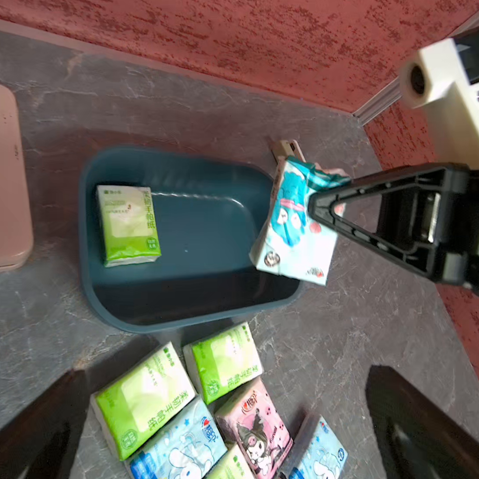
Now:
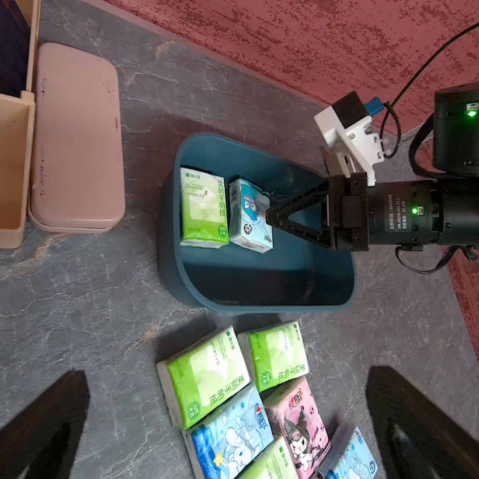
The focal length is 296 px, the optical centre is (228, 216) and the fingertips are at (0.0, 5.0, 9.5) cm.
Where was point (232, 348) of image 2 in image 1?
[171, 364]
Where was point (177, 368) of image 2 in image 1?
[106, 399]
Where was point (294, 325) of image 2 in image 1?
[243, 326]
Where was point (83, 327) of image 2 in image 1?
out of view
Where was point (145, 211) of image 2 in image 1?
[66, 237]
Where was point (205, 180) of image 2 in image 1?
[127, 194]
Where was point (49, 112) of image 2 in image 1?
out of view
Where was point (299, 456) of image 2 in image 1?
[256, 461]
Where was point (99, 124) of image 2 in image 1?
out of view
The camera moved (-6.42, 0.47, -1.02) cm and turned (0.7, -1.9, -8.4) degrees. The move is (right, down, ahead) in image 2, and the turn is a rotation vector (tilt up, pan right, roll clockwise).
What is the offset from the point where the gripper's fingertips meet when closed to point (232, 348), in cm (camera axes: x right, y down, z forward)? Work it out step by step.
Match in image 1: (171, 364)
Lens distortion: small
Corrected for the turn = (171, 364) rotated by (-0.7, 1.9, 8.4) degrees = (160, 358)
Parallax in x = 160 - 232 = -72 px
Pixels from centre = 160 - 228 = -68 px
Depth = (focal length * move right - pixels from centre * move ahead) / parallax = (296 * (-6.42) - (-68) * (-1.02)) / (-72) = (-1900.32 - 69.36) / (-72) = -1969.68 / (-72) = 27.4 cm
Right of the camera ≈ 0.4 cm
Down from the camera ≈ 11.5 cm
From the fingertips = (right, down, depth) - fingertips = (0.4, 11.5, 27.4) - (0.0, 5.0, 9.5) = (0.4, 6.5, 17.9) cm
If I closed now, would that point be between the fingertips? no
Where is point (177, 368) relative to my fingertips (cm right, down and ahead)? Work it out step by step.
Match in image 1: (106, 399)
Lens distortion: small
Corrected for the turn = (106, 399) rotated by (-0.7, 1.9, 8.4) degrees = (91, 382)
Parallax in x = 91 - 177 = -86 px
Pixels from centre = 91 - 228 = -137 px
Depth = (focal length * move right - pixels from centre * move ahead) / parallax = (296 * (-6.42) - (-137) * (-1.02)) / (-86) = (-1900.32 - 139.74) / (-86) = -2040.06 / (-86) = 23.7 cm
Right of the camera ≈ -4.1 cm
Down from the camera ≈ 11.4 cm
From the fingertips = (right, down, depth) - fingertips = (-4.1, 11.4, 23.7) - (0.0, 5.0, 9.5) = (-4.1, 6.4, 14.2) cm
If I closed now, would that point be between the fingertips? no
